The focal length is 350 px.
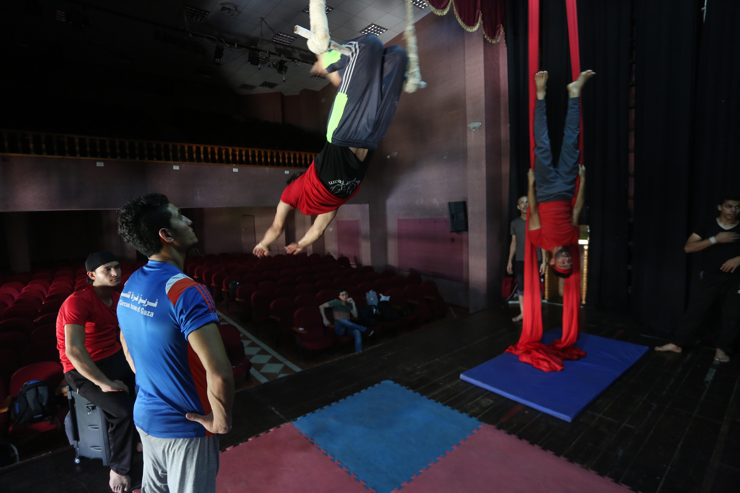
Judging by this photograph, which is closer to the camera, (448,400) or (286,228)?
(448,400)

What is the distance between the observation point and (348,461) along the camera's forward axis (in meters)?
2.27

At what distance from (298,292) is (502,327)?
312 cm

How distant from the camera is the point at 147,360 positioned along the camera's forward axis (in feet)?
4.09

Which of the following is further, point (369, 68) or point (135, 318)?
point (369, 68)

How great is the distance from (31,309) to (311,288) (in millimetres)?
3603

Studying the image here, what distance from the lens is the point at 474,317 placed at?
16.6 ft

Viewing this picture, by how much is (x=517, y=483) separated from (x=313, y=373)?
2.01 m

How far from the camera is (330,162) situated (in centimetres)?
203

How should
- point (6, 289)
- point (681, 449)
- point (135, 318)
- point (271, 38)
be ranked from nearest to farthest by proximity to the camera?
point (135, 318) < point (681, 449) < point (6, 289) < point (271, 38)

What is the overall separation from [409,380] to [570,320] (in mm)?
1777

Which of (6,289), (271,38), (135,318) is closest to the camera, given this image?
(135,318)

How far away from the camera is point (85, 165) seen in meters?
5.89

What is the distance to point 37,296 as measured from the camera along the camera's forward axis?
5344 mm

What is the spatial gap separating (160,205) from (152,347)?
53 centimetres

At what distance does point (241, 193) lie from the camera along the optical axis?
24.5ft

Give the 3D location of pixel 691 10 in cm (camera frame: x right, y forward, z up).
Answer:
(367, 395, 269)

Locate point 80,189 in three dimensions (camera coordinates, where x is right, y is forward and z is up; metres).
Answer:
(-4.92, 5.87, 0.96)

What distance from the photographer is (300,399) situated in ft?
9.90

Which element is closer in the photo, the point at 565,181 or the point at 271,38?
the point at 565,181

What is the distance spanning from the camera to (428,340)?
4258 mm

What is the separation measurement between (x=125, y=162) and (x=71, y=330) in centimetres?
539

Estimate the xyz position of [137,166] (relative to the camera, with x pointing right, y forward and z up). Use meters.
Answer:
(-4.27, 6.34, 1.47)
